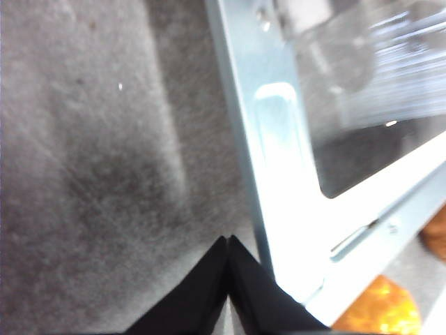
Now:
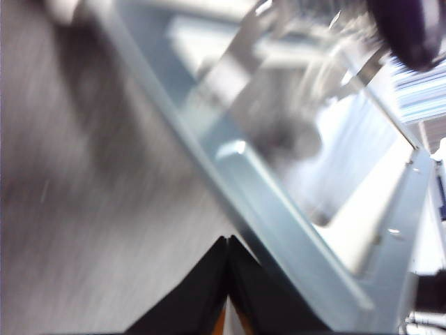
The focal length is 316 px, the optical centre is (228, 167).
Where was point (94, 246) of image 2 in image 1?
[182, 161]
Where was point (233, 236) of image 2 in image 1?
on the gripper
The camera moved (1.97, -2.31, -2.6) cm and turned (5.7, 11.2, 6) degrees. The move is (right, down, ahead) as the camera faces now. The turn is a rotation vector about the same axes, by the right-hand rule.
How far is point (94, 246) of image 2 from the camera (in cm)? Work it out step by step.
In image 1: (182, 161)
Lens distortion: small
Without the rotation = (182, 161) rotated by (-5.7, -11.2, -6) degrees = (117, 201)
Disparity in y = 201 - 246 = -45 px
Pixels from centre = 201 - 167 = 34 px
Depth = (focal length * move down - pixels from centre * move ahead) / disparity = (316 * (-2.31) - 34 * (-2.6)) / (-45) = (-729.96 - (-88.4)) / (-45) = -641.56 / (-45) = 14.3 cm
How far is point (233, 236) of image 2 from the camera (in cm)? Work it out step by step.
In image 1: it moves with the camera, so can't triangulate
Depth: about 11.8 cm
